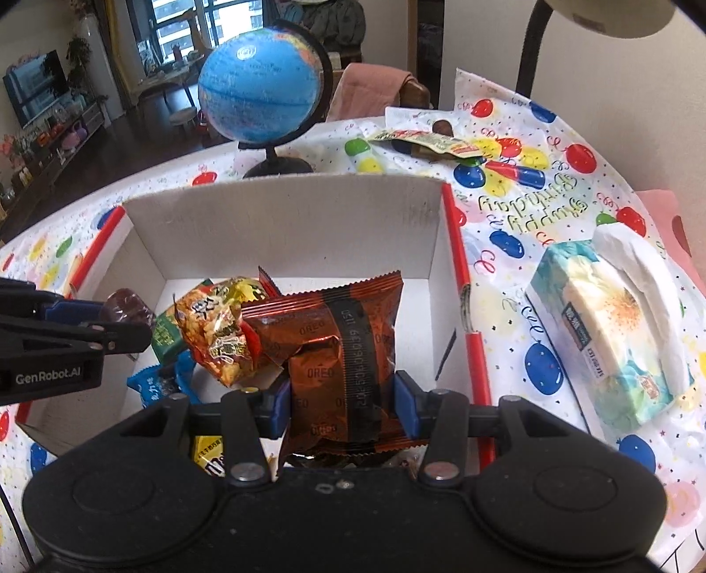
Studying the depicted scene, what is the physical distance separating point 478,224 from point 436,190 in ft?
0.46

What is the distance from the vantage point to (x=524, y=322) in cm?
25.9

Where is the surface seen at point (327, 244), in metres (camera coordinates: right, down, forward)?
(-0.016, -0.047, 0.273)

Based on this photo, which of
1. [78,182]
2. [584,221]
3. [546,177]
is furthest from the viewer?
[78,182]

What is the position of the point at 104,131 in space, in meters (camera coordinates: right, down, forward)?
(-3.052, -2.140, 2.893)

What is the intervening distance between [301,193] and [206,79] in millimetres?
182

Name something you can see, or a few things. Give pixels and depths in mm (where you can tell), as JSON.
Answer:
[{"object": "tissue pack", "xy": [609, 322], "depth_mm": 175}, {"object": "lamp pole", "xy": [534, 44]}, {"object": "copper Oreo packet", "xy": [340, 335], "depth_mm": 128}]

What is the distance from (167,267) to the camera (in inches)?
11.97

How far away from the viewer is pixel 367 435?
0.13 meters

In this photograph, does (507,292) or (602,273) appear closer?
(602,273)

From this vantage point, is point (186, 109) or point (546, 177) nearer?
point (546, 177)

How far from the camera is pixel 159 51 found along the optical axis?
296.9 centimetres

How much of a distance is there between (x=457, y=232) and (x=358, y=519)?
172mm

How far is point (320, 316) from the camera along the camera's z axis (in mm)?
132

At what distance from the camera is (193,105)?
255.9 centimetres

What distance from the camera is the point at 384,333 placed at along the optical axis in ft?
0.44

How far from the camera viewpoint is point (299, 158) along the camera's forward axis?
440 mm

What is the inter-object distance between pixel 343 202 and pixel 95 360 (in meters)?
0.19
